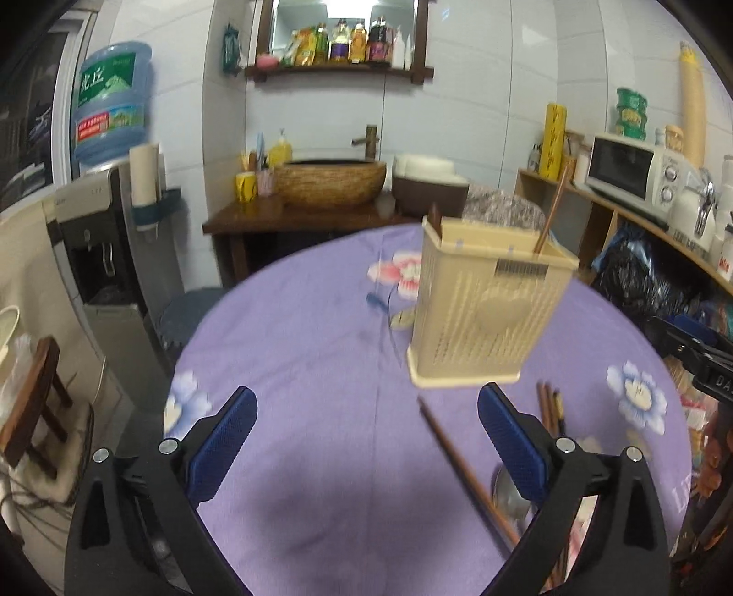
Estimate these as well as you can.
1. Please compute the straight-line distance between point (x=388, y=185) and point (x=511, y=180). [cm] Digits only.
65.0
2. Please compute the straight-line distance between point (x=456, y=344) and point (x=444, y=234). [cm] Digits only.
10.4
3. Please compute the straight-line distance between point (x=496, y=261) and point (x=514, y=234). [cm] Digits only.
8.7
4. what depth is point (x=388, y=185) at
[cm] Digits only.
108.4
5. Estimate depth: point (x=550, y=113). [cm] Digits only.
80.1
6. Where along the depth axis is point (x=456, y=344), counting from the camera, in cm? Digits only.
25.2
